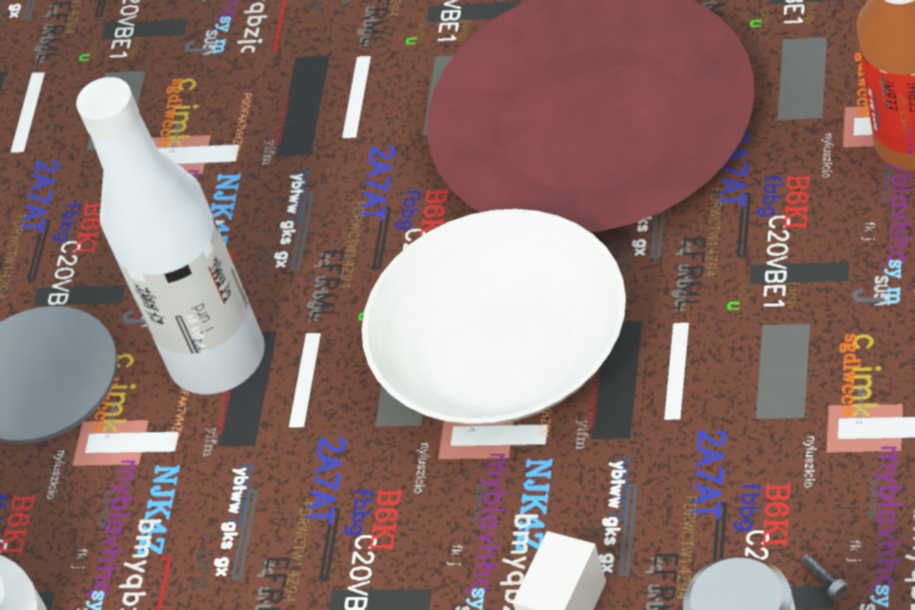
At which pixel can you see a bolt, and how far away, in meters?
(826,579), 1.609 meters

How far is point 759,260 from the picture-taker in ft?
5.775

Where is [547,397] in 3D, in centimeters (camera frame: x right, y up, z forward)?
(5.1, -5.3, 171.6)

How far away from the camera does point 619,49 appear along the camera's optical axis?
1.880 meters

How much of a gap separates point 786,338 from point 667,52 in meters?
0.235

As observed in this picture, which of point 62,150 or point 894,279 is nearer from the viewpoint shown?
point 894,279

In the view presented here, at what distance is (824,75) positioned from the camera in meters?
1.838

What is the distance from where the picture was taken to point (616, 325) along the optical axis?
1.706 meters

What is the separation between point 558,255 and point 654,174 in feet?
0.281

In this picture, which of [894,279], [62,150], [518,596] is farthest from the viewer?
[62,150]

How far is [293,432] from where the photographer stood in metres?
1.752

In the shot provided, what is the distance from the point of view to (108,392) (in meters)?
1.798

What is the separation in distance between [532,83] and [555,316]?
187 millimetres

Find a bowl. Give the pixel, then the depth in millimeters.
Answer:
[494,316], 1769 millimeters

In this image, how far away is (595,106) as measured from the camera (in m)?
1.855

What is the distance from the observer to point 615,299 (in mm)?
1726

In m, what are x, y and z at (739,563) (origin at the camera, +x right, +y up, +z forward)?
(0.138, -0.127, 1.476)

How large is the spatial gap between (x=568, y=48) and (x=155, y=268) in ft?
1.118
